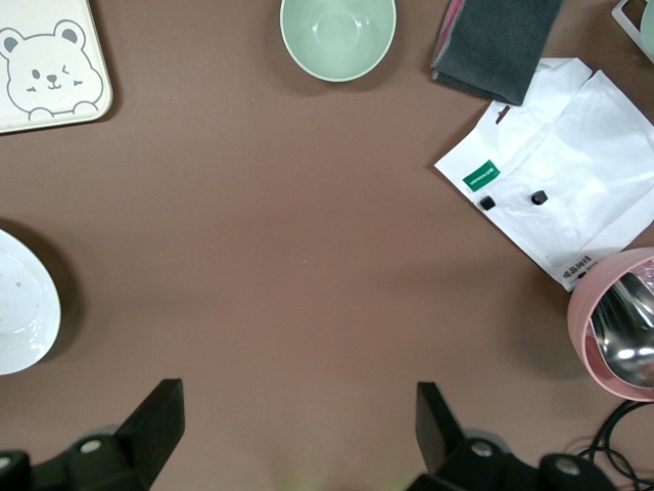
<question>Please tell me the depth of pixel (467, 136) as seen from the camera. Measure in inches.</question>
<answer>It's 18.9 in away.</answer>
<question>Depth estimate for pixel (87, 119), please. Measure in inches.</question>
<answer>Close to 18.8 in.</answer>
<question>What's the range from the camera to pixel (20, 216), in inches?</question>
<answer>Estimated at 20.3 in.</answer>
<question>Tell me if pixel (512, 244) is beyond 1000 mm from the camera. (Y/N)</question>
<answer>N.</answer>
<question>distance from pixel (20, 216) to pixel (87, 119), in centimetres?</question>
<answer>They're about 16.5 cm apart.</answer>
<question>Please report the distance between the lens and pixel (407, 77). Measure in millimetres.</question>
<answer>472 mm.</answer>
